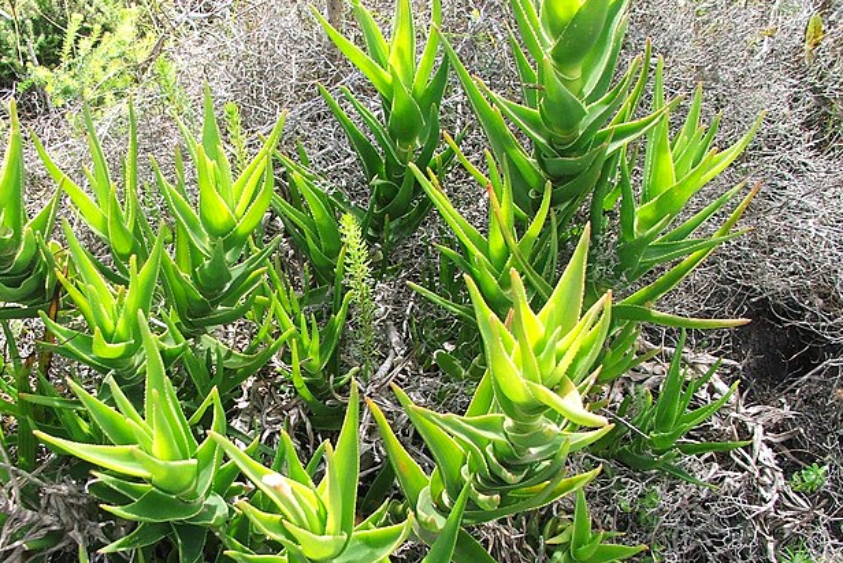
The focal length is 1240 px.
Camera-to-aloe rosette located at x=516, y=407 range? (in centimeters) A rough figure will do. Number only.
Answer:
98
